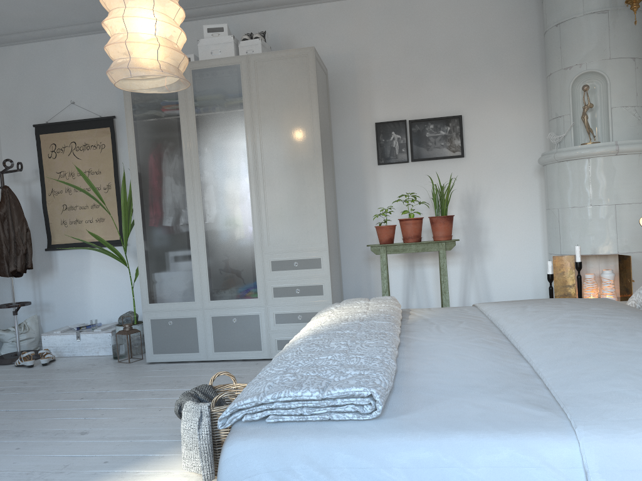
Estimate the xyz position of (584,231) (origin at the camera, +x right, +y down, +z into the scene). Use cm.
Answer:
(172, -13, 363)

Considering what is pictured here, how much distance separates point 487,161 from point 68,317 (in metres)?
3.90

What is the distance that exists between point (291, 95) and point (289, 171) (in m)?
0.52

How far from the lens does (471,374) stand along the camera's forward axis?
1410 mm

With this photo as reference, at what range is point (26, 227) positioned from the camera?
4.58 meters

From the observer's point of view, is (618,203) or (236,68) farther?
(236,68)

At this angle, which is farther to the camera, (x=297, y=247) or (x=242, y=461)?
(x=297, y=247)

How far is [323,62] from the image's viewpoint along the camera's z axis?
179 inches

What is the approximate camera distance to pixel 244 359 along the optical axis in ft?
13.4

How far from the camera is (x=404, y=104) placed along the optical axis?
4.47 meters

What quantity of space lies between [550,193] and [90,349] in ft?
12.4

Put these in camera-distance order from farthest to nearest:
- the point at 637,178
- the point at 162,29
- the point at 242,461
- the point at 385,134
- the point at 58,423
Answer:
the point at 385,134 > the point at 637,178 > the point at 58,423 > the point at 162,29 > the point at 242,461

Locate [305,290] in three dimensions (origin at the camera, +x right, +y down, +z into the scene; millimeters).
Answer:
(-113, 281, 3935)

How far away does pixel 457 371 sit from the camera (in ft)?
4.71

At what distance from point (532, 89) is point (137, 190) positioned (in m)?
3.11

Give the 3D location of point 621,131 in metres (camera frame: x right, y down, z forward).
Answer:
(1.93, -0.77, 3.56)

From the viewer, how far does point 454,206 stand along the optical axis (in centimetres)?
446

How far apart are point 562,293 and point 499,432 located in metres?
2.95

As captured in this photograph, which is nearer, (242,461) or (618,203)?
(242,461)

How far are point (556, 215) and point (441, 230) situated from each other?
2.54 ft

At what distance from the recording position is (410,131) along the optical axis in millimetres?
4445

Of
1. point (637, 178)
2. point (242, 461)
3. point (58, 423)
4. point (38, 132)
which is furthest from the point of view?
point (38, 132)

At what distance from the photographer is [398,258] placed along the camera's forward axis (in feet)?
14.9
